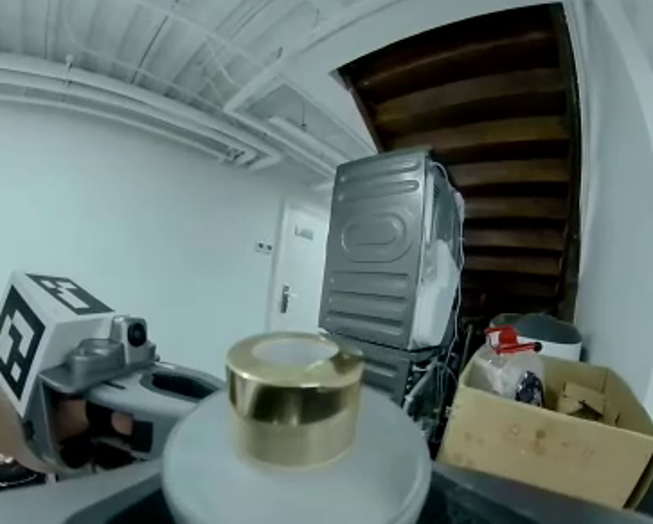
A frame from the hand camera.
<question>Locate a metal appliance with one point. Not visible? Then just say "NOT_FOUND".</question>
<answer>(x=391, y=271)</answer>
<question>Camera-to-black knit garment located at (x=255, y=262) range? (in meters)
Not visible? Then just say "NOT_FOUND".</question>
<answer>NOT_FOUND</answer>
